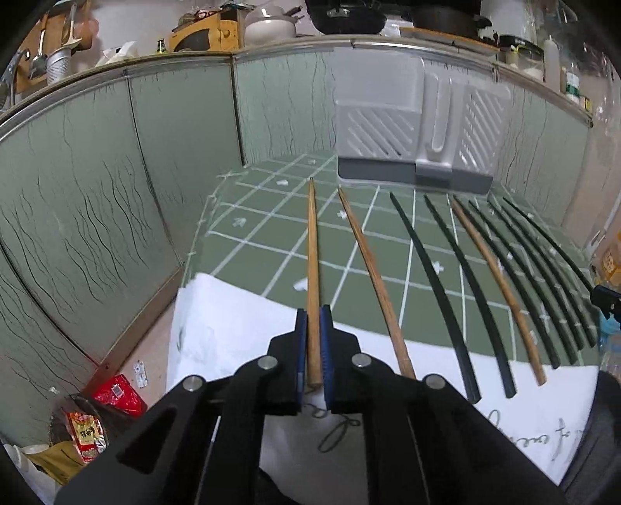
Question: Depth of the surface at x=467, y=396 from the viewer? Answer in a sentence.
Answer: That's 3.9 inches.

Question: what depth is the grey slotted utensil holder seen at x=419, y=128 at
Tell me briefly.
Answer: 9.4 inches or so.

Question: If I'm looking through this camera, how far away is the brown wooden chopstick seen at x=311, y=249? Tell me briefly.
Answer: Somewhere near 7.3 inches.

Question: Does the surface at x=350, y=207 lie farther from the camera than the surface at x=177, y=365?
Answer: yes

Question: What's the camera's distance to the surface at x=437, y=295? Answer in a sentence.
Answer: That's 6.2 inches.

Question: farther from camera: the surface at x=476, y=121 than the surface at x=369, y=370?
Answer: yes

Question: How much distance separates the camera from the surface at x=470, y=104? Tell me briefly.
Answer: 7.7 inches or so.

